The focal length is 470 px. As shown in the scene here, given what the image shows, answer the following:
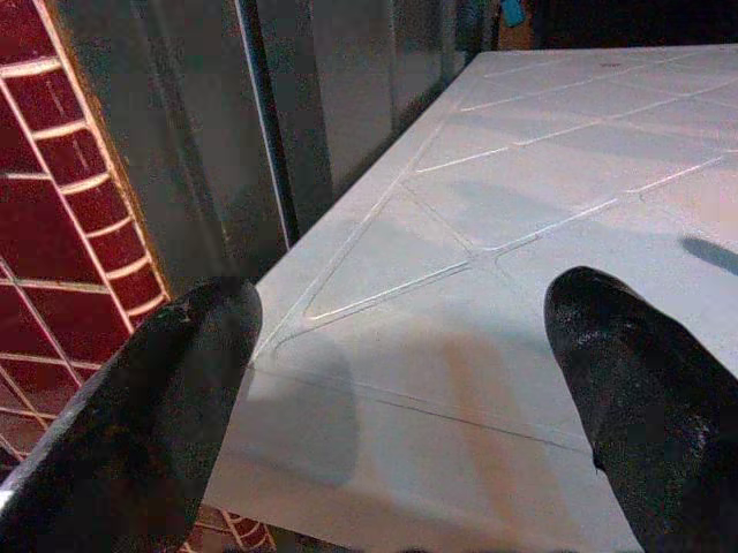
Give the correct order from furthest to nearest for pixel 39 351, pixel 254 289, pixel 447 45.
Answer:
pixel 447 45 → pixel 39 351 → pixel 254 289

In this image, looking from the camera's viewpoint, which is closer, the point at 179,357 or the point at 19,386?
the point at 179,357

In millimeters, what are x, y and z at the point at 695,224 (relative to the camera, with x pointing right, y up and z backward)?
(163, 28, -232)

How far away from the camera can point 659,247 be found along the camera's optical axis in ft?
0.709

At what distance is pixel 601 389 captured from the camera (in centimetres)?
8.0

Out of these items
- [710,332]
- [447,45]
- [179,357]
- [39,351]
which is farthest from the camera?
[447,45]

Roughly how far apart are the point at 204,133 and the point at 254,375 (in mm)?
125

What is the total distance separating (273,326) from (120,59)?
4.49 inches

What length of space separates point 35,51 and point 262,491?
0.154m

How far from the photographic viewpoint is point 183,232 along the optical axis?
21.4cm

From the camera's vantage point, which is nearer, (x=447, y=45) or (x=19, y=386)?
(x=19, y=386)

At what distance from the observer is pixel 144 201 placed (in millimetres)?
191

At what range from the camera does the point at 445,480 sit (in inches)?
4.91

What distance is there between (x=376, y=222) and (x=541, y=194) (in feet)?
0.328

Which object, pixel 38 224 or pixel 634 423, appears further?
pixel 38 224

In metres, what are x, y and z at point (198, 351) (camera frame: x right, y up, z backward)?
(-0.027, -0.011, -0.074)

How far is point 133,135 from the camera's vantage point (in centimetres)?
18.2

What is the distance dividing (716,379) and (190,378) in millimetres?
75

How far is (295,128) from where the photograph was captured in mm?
285

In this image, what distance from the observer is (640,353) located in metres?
0.071

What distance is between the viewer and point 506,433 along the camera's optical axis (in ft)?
0.443

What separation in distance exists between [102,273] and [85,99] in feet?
0.219

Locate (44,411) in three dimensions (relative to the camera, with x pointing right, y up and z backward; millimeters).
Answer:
(-196, -80, -282)
